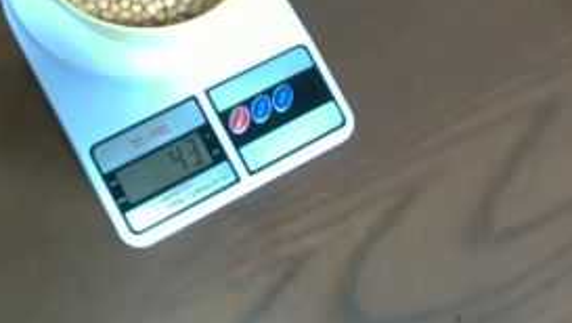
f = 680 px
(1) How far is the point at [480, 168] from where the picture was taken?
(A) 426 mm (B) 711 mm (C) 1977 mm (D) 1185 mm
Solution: (A)
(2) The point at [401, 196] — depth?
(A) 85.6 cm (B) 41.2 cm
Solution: (B)
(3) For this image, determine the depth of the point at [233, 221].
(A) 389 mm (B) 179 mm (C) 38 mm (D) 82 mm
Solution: (A)
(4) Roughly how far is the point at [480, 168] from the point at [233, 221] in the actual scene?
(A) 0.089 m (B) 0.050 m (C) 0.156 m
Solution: (C)
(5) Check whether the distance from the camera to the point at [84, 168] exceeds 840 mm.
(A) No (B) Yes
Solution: (A)
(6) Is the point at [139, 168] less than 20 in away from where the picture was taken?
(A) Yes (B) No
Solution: (A)
